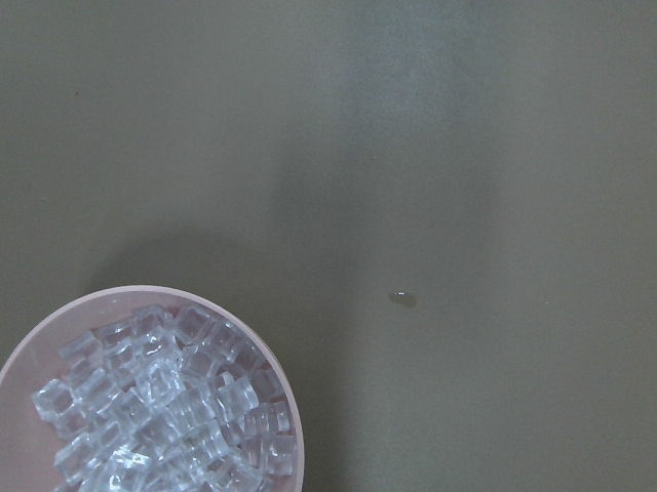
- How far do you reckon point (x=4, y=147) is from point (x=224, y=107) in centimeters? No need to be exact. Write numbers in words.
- twenty centimetres
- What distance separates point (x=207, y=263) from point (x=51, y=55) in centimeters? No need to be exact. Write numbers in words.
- twenty-three centimetres
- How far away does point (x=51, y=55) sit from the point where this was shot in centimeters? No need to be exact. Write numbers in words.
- forty-one centimetres
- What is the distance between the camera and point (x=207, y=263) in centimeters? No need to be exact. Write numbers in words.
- thirty-nine centimetres
